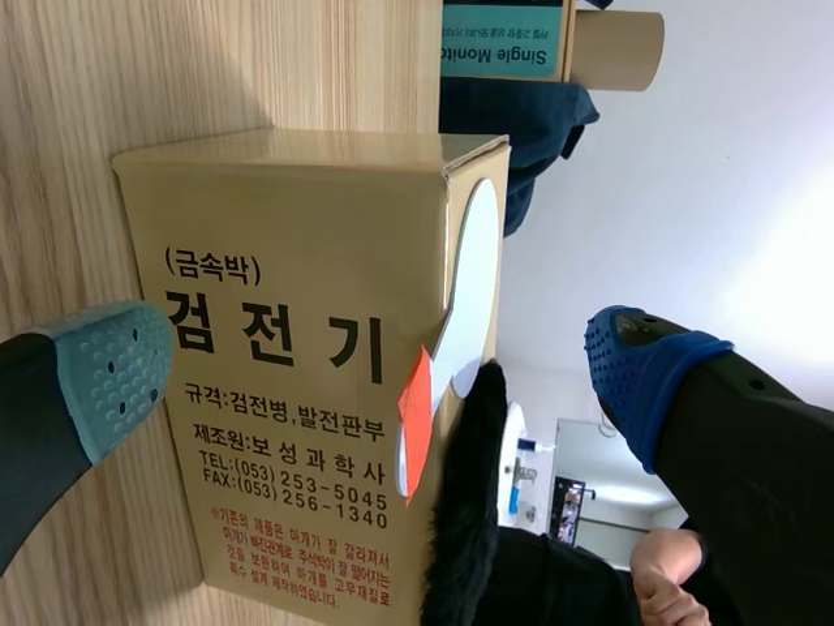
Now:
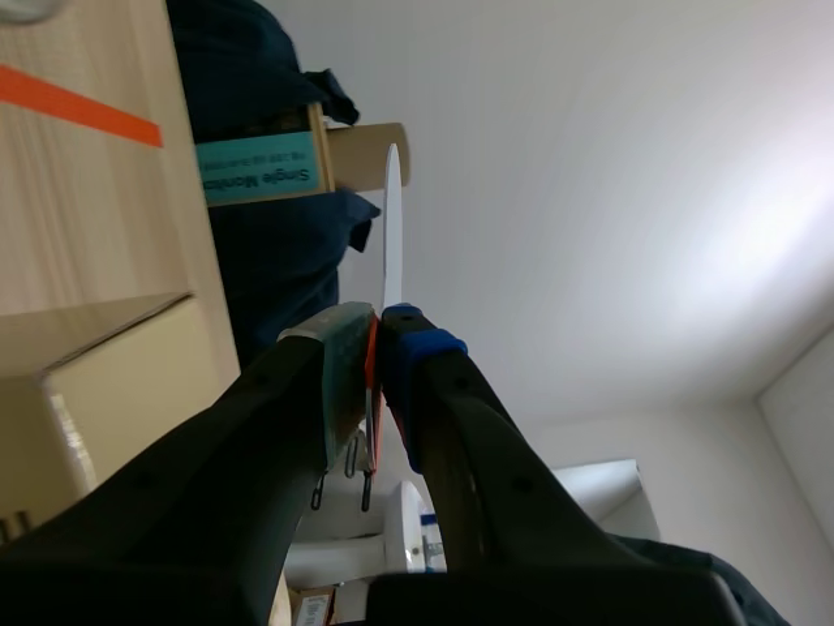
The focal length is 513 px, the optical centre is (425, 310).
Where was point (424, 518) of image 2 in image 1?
[521, 442]
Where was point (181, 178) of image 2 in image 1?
[431, 35]
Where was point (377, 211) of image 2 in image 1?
[595, 116]
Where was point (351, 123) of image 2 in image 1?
[602, 6]
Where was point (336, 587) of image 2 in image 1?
hidden
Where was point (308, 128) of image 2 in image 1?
[559, 3]
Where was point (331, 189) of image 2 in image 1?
[565, 79]
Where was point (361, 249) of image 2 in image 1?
[566, 156]
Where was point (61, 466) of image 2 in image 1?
[433, 281]
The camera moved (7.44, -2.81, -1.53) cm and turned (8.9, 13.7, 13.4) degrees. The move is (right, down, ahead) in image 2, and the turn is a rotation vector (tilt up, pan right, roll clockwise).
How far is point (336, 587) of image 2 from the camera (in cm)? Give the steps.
Match in image 1: hidden, so can't triangulate
Depth ≈ 225.4 cm
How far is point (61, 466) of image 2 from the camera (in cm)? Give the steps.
Match in image 1: (433, 281)
Lens distortion: small
Corrected for the turn = (433, 281) rotated by (-8.9, -13.7, -13.4) degrees = (311, 374)
Shift in x = 311 - 61 = 250 px
Pixels from centre = 311 - 425 = -114 px
Depth = (focal length * move right - pixels from centre * move ahead) / shift = (513 * 7.44 - (-114) * (-1.53)) / 250 = (3816.72 - 174.42) / 250 = 3642.3 / 250 = 14.6 cm
